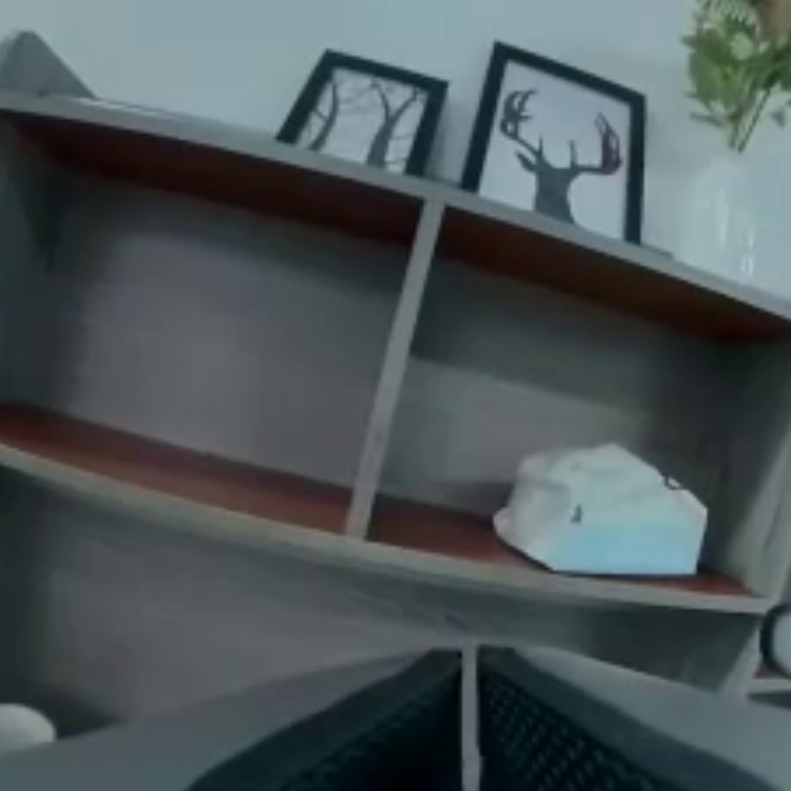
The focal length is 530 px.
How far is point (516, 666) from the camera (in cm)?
10.5
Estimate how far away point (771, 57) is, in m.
0.347
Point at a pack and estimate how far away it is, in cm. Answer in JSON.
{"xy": [603, 512], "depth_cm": 34.2}
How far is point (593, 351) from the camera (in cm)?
46.2
